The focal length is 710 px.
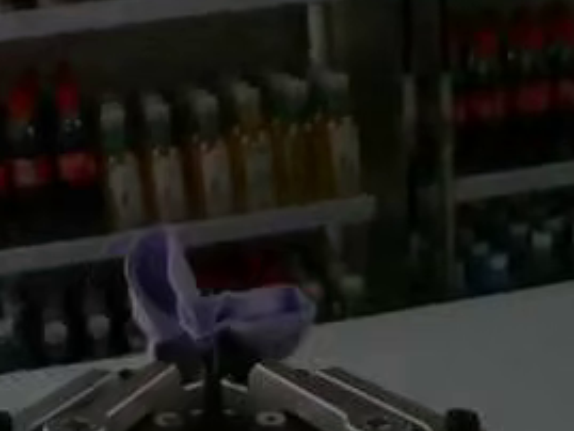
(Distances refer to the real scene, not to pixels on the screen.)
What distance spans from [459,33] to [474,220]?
369mm

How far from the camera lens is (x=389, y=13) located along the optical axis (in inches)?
42.39

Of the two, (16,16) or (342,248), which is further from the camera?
(342,248)

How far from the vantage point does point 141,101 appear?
1131 millimetres

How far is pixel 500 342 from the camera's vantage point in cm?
60.2

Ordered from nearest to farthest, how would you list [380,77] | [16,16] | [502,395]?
1. [502,395]
2. [16,16]
3. [380,77]

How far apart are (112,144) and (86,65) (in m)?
0.314

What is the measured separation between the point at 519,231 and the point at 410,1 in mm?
533

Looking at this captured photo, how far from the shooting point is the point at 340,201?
1.179m

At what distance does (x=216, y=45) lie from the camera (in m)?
1.368

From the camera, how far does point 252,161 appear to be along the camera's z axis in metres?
1.139

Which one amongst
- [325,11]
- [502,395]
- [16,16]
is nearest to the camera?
[502,395]

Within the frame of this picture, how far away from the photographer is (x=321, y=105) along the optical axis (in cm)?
117.3

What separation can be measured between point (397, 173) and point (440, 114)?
0.131m

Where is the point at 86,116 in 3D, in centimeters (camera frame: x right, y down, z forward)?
(-32.2, -16.0, 109.5)

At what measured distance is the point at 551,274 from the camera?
1.332 m

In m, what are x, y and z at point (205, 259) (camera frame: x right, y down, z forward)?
(-0.151, 0.079, 1.288)

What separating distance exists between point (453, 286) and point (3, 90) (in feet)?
2.670

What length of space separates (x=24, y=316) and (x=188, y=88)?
484 mm

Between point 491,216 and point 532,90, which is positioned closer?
point 532,90

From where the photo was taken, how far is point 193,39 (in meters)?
1.351

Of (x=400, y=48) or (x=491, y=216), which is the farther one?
(x=491, y=216)

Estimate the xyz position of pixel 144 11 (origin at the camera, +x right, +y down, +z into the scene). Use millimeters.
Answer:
(-213, -304, 1020)
